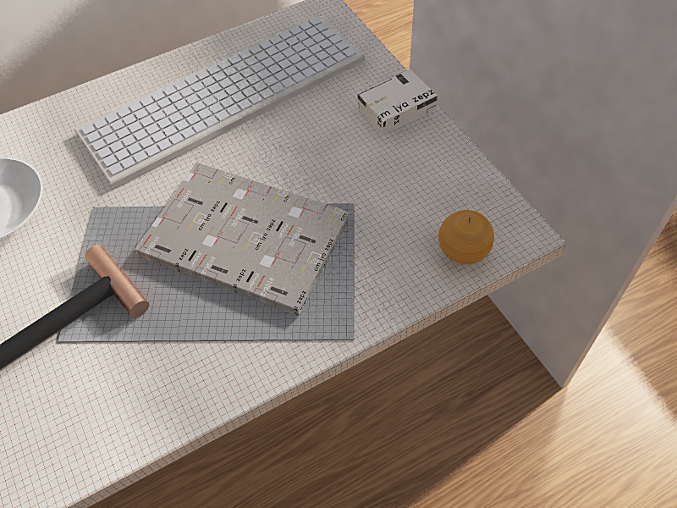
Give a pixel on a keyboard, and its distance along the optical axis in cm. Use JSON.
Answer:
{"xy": [215, 99], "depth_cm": 102.1}

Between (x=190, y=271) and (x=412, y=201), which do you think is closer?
(x=190, y=271)

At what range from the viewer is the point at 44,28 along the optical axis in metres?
1.084

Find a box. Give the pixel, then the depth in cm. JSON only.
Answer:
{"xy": [397, 102], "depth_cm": 98.7}

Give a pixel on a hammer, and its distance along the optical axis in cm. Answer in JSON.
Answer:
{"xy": [79, 305], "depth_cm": 82.2}

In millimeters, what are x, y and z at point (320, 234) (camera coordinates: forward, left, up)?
(875, 23, 24)

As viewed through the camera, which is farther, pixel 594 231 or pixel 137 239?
pixel 594 231

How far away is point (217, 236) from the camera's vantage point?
88.0 centimetres

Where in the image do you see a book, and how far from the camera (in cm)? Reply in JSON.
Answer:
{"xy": [244, 237], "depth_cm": 87.7}

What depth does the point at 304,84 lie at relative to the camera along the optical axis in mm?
1037

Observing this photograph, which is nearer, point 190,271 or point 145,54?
point 190,271

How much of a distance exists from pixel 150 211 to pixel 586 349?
860mm

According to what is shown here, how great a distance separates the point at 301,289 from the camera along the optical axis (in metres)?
0.831

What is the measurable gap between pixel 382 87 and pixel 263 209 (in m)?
0.267

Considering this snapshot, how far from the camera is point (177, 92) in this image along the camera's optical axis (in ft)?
3.387

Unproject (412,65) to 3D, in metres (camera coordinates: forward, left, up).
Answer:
(1.437, -0.155, 0.395)

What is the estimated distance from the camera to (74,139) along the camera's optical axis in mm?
1010

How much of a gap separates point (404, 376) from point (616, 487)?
470 millimetres

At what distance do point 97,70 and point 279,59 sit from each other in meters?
0.348

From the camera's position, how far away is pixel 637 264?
106.7cm

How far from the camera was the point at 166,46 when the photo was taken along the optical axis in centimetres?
122.0
